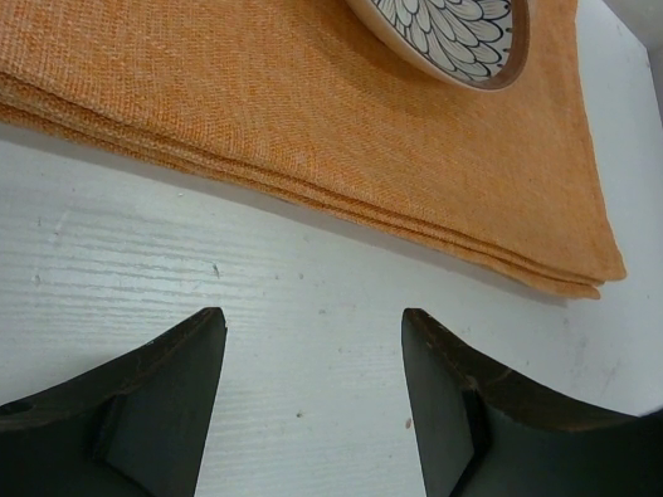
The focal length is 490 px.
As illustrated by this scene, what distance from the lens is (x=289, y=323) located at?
0.222 m

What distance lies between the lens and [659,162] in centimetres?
65.0

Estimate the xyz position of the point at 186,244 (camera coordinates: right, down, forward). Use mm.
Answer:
(-58, -1, 200)

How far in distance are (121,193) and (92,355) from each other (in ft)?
0.200

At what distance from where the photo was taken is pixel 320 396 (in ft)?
0.733

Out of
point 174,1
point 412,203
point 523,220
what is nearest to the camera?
point 174,1

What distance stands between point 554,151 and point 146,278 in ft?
1.152

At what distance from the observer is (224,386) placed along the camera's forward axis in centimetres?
19.6

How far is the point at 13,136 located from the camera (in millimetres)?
169

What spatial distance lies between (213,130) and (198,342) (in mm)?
98

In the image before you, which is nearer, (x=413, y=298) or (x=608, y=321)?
(x=413, y=298)

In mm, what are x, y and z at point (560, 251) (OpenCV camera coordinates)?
(167, 2, 356)

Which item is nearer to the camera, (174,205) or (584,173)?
(174,205)

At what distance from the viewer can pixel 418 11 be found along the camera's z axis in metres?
0.319

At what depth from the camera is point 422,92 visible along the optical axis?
0.310m

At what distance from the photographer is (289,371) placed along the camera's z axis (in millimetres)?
216

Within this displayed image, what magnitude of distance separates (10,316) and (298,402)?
0.116 m

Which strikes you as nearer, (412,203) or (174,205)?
(174,205)

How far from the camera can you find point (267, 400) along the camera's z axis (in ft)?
0.676

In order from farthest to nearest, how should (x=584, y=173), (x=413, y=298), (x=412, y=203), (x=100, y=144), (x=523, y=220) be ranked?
(x=584, y=173), (x=523, y=220), (x=413, y=298), (x=412, y=203), (x=100, y=144)

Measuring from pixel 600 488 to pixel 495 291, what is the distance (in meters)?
0.297

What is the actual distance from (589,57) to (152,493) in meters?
0.630

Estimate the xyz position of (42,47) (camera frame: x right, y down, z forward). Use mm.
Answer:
(-87, -60, 150)
